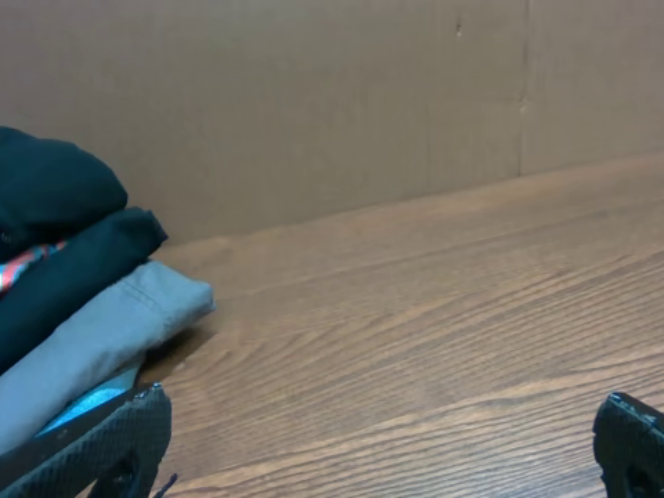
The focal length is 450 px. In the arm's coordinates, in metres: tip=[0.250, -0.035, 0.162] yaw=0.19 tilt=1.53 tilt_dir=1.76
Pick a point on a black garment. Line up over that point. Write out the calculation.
Black garment: at (25, 195)
Where the gripper would land: below the image
Offset right in the image ≈ -0.281 m
Offset up in the image ≈ 0.253 m
Image right, in the arm's axes = (cos(yaw), sin(yaw)) = (cos(0.19), sin(0.19)) = (0.982, 0.189)
Image up, in the arm's axes = (-sin(yaw), cos(yaw)) = (-0.189, 0.982)
Move = offset right × image right + offset up × image up = -0.281 × (0.982, 0.189) + 0.253 × (-0.189, 0.982) = (-0.324, 0.195) m
Goal = tip + move = (0.250, -0.035) + (-0.324, 0.195) = (-0.074, 0.160) m
Length of the move = √((-0.324)² + 0.195²) = 0.378 m
Lined up before the move (within 0.02 m)? 0.378 ≥ 0.02, so no
